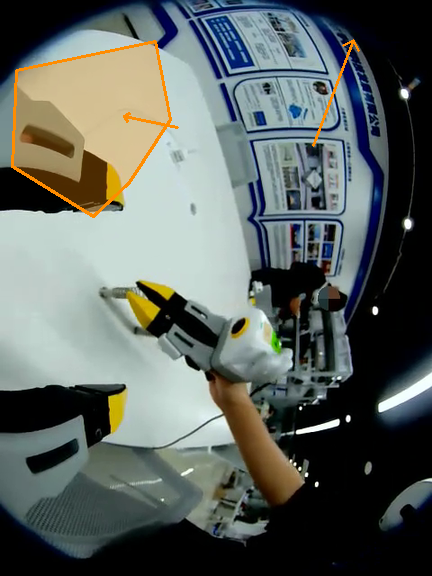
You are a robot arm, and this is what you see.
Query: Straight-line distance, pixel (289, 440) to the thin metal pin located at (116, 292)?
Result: roughly 591.5 centimetres
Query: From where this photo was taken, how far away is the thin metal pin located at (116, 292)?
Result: roughly 23.4 centimetres
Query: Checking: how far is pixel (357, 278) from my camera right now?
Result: roughly 236.0 centimetres
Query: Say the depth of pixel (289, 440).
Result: roughly 382.8 centimetres
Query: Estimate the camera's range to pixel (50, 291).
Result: roughly 17.2 centimetres
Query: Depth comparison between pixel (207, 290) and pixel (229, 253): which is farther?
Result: pixel (229, 253)
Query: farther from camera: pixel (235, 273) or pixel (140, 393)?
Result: pixel (235, 273)
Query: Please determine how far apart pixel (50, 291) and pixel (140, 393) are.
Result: roughly 25.3 centimetres
